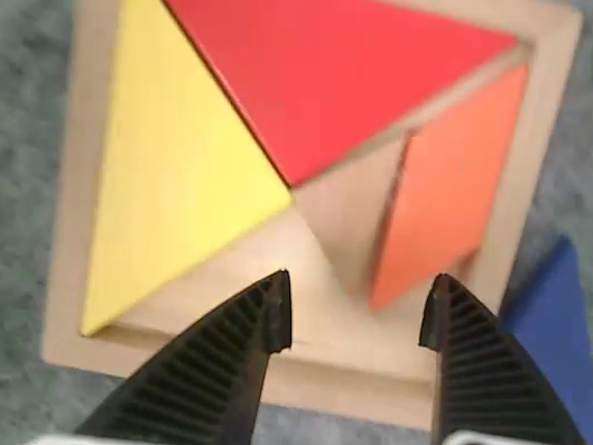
The spot at (x=79, y=30) appears at a camera distance of 12.4cm.
The spot at (x=402, y=322) appears at a camera distance of 14.8cm.
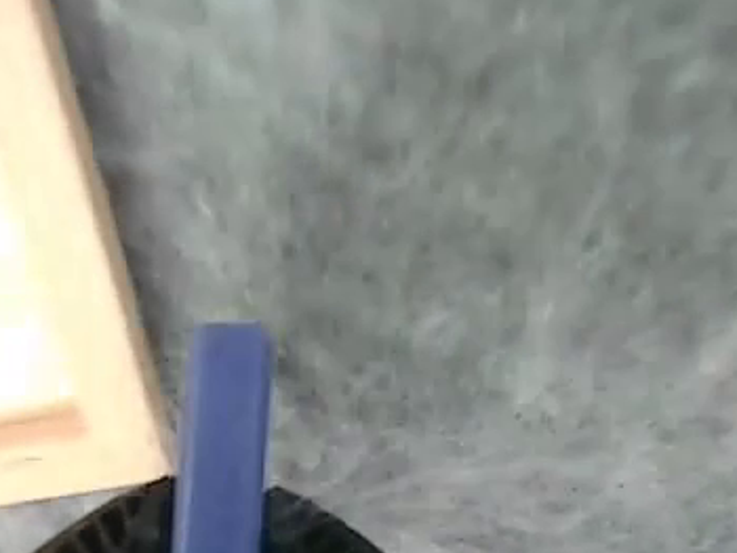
The spot at (x=316, y=524) appears at a camera distance of 11.6cm.
The spot at (x=721, y=390) appears at a camera distance of 14.3cm.
